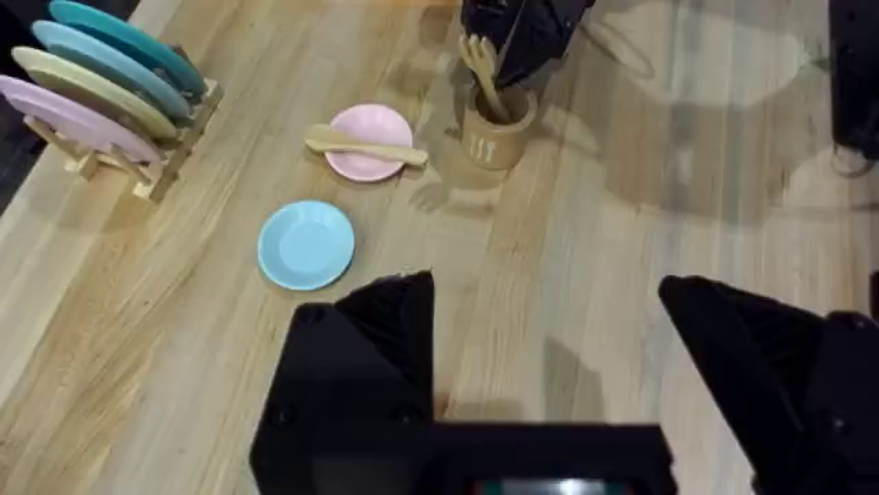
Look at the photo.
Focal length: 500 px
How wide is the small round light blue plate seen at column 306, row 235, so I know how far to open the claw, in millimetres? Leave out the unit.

77

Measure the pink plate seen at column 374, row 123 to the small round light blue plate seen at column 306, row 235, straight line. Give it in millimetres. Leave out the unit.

122

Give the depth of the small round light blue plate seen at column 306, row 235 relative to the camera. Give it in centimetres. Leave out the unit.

41.9

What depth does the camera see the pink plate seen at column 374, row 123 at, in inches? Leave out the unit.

18.0

